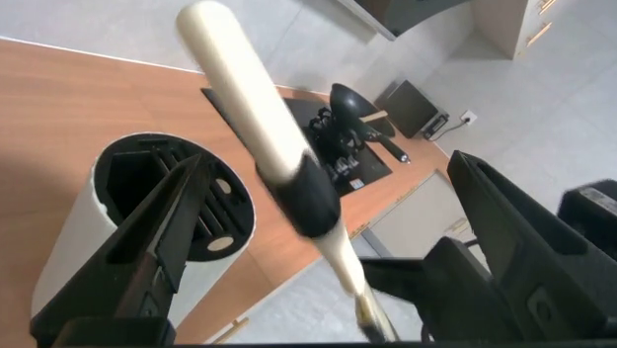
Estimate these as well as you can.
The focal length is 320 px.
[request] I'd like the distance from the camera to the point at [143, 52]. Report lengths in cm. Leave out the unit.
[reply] 71.4
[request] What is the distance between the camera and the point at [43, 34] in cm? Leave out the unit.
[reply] 56.4
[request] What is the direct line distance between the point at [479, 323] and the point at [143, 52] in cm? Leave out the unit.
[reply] 79.6
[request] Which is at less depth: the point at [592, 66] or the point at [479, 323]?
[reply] point at [479, 323]
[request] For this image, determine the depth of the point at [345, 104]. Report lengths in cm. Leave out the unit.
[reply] 105.1
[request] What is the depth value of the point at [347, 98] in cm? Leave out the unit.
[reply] 107.1
